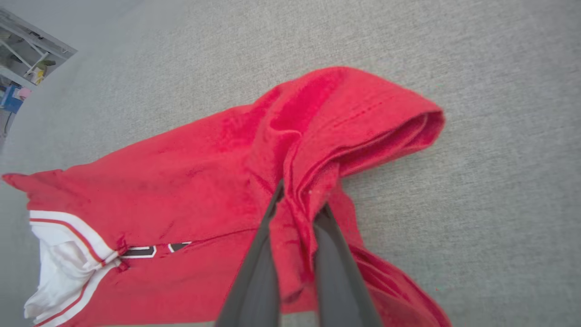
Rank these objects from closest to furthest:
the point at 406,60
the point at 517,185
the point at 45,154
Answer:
the point at 517,185, the point at 406,60, the point at 45,154

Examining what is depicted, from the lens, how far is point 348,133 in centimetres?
9.5

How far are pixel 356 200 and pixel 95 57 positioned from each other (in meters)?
0.431

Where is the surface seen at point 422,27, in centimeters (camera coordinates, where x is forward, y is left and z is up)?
(14.1, -8.7, 8.9)

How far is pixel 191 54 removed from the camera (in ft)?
0.723

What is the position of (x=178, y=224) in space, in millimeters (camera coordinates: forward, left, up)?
(171, 86, -47)

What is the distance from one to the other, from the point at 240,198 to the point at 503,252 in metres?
0.149

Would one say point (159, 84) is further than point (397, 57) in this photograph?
Yes

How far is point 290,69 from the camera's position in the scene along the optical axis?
0.170m

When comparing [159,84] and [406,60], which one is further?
[159,84]

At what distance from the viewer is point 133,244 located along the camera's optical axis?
182 mm

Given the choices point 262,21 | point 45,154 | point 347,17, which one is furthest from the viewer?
point 45,154

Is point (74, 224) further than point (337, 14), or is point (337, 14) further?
point (74, 224)

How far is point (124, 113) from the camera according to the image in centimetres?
24.0

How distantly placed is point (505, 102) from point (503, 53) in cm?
3.0

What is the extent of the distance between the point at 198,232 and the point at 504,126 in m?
0.201

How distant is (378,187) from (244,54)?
15.6cm

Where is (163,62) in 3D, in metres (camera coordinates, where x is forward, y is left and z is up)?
(0.236, 0.136, 0.109)

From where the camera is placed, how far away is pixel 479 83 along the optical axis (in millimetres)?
121

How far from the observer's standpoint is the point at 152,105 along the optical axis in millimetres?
224

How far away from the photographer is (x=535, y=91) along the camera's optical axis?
111mm

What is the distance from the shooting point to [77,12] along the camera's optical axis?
553 millimetres

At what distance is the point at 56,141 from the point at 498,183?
475mm
